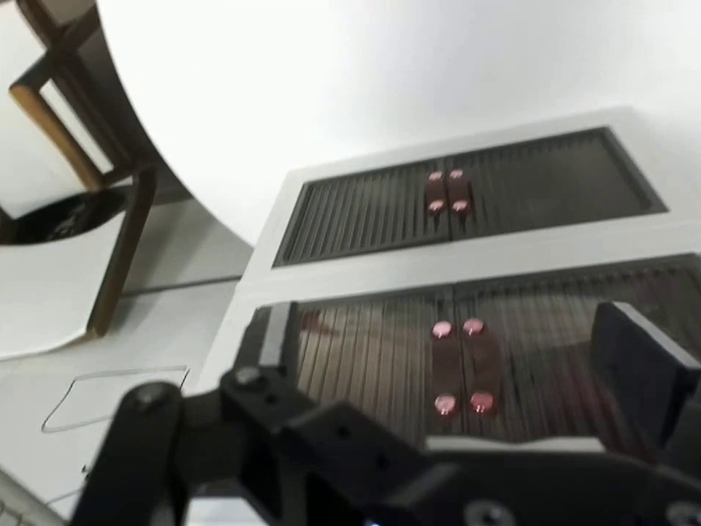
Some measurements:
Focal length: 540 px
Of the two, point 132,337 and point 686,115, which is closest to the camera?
Point 686,115
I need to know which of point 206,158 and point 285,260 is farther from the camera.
Point 206,158
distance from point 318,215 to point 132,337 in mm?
663 mm
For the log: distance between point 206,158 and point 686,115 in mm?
661 mm
